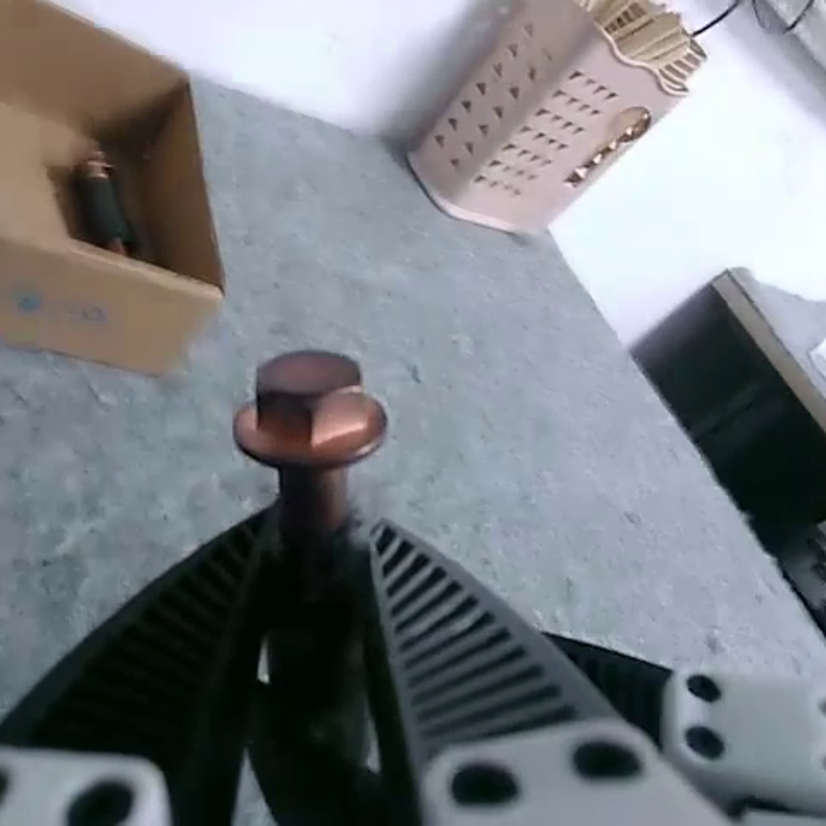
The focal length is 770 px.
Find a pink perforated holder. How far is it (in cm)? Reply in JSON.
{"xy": [549, 104], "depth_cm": 53.3}
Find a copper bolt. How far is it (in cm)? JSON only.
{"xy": [310, 415], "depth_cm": 10.2}
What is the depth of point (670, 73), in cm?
56.3
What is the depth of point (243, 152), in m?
0.459
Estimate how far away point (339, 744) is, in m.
0.120
